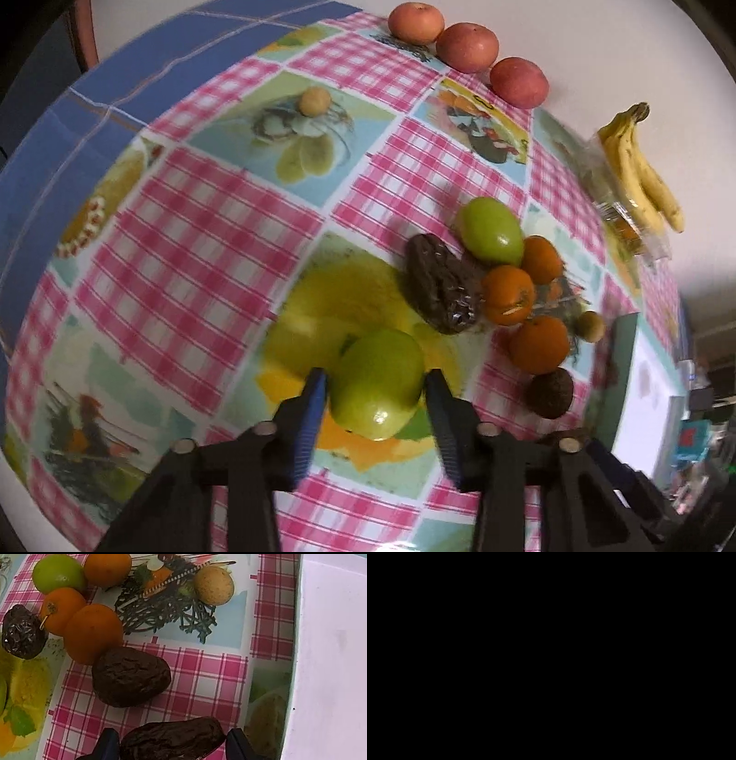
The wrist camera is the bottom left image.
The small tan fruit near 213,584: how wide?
2.5 centimetres
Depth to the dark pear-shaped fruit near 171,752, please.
10.9 centimetres
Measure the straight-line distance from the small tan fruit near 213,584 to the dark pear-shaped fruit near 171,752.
9.8 centimetres
